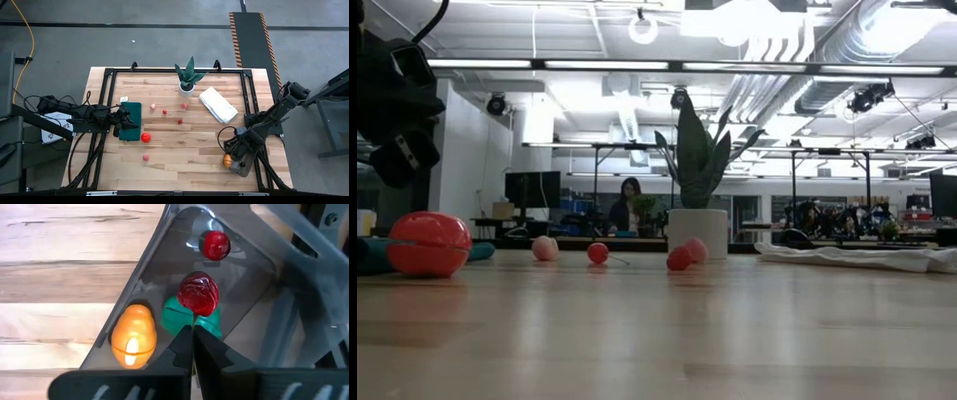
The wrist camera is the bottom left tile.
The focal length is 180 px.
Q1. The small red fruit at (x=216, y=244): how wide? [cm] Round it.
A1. 2 cm

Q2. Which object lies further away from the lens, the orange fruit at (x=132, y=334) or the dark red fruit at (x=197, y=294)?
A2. the orange fruit

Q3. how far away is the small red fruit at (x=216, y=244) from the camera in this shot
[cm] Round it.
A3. 15 cm

